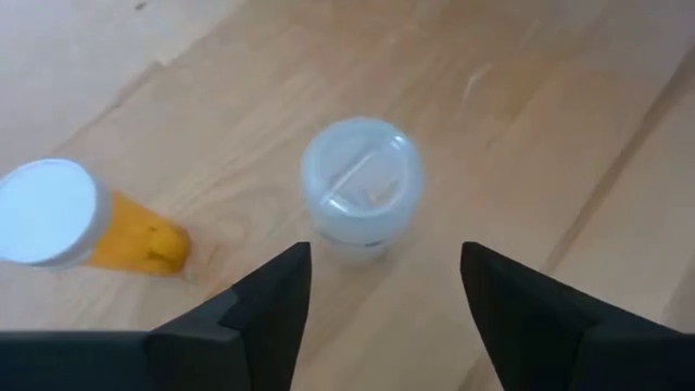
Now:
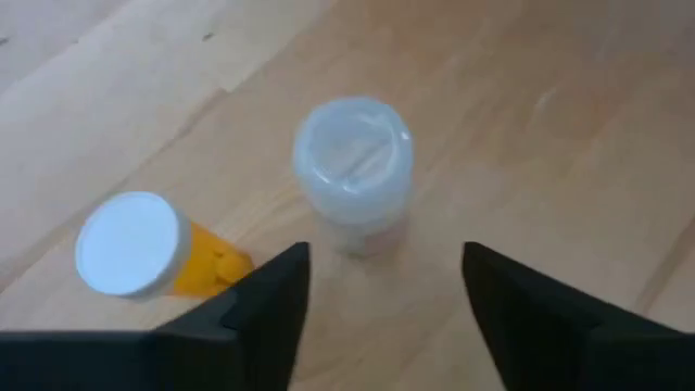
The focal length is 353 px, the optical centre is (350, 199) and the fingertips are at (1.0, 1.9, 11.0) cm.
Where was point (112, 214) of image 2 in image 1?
[23, 180]
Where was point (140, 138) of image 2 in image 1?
[66, 111]
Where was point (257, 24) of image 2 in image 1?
out of view
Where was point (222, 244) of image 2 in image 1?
[152, 218]
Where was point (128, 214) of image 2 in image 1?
[41, 183]
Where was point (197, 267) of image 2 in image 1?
[122, 240]
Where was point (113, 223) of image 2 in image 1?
[24, 191]
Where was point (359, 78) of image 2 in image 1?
[302, 56]
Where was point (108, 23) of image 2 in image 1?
out of view
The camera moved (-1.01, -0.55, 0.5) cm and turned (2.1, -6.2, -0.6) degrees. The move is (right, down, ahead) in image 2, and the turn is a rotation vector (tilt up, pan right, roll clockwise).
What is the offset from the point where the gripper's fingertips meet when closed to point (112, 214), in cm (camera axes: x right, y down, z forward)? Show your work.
In image 1: (23, 180)
Lens distortion: small
Corrected for the turn = (23, 180) rotated by (-2.1, 6.2, 0.6) degrees = (88, 191)
Shift in x = 88 − 112 = -24 px
Pixels from centre = 88 − 350 = -262 px
Depth = (focal length × move right − pixels from centre × move ahead) / shift = (353 × (-1.01) − (-262) × 0.5) / (-24) = (-356.53 − (-131)) / (-24) = -225.53 / (-24) = 9.4 cm
Right of the camera = (x − centre x) × depth / focal length = (112 − 350) × 9.4 / 353 = -6.3 cm
Down from the camera = (y − centre y) × depth / focal length = (214 − 199) × 9.4 / 353 = 0.4 cm
From the fingertips = (right, down, depth) − fingertips = (-6.3, 0.4, 9.4) − (1.0, 1.9, 11.0) = (-7.3, -1.5, -1.6) cm
Between the fingers? no
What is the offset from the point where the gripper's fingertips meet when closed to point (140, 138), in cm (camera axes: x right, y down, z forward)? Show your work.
In image 1: (66, 111)
Lens distortion: small, but the point shifts too little to triangulate reliably
Depth ≈ 17.3 cm
Right of the camera = (x − centre x) × depth / focal length = (140 − 350) × 17.3 / 353 = -10.3 cm
Down from the camera = (y − centre y) × depth / focal length = (138 − 199) × 17.3 / 353 = -3.0 cm
From the fingertips = (right, down, depth) − fingertips = (-10.3, -3.0, 17.3) − (1.0, 1.9, 11.0) = (-11.3, -4.9, 6.3) cm
Between the fingers? no
